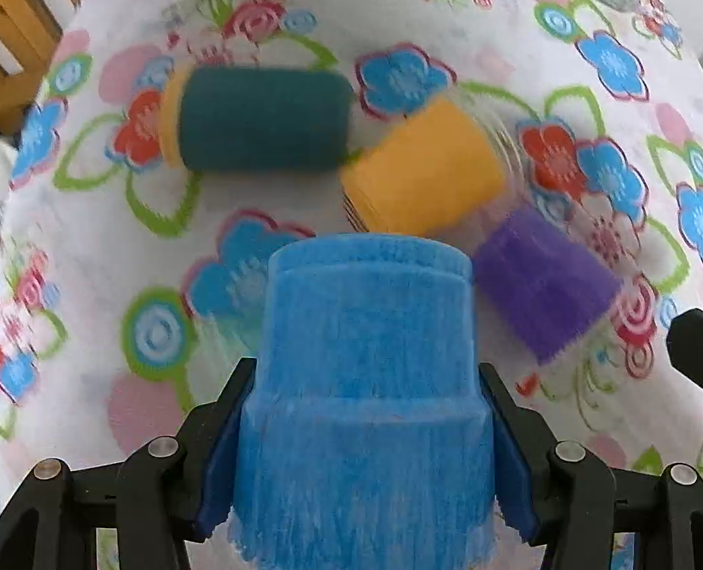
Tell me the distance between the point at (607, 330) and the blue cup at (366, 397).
Close to 24.1 centimeters.
